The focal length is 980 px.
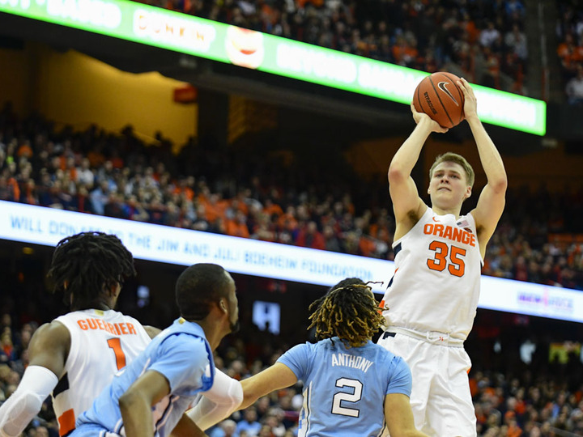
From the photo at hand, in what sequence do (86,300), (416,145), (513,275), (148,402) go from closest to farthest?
(148,402) → (86,300) → (416,145) → (513,275)

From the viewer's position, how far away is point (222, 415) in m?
4.21

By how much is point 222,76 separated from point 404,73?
3880mm

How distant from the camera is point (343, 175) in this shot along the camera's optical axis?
23.1m

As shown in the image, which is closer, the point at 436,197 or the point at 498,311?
the point at 436,197

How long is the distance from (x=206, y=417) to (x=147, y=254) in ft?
38.4

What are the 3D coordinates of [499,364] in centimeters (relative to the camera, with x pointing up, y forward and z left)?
(-328, 2200, -466)

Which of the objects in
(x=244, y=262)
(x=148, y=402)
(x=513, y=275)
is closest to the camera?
(x=148, y=402)

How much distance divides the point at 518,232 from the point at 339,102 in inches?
214

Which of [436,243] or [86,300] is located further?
[436,243]

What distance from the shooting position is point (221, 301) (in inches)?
149

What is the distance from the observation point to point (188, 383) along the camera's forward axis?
3669 millimetres

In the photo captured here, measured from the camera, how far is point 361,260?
18.1m

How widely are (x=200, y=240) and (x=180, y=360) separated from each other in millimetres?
12755

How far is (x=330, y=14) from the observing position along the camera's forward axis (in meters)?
20.5

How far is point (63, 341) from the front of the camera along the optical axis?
3.90m

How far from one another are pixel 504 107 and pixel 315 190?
4.48m

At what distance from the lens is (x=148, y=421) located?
3413mm

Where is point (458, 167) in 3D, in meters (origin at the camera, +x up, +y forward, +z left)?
(0.28, 5.44, -0.93)

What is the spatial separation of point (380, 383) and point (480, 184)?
74.0 feet

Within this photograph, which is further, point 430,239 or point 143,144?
point 143,144

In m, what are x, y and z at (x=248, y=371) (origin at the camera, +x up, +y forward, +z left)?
(-2.47, 15.88, 0.69)

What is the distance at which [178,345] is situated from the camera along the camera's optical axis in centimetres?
361
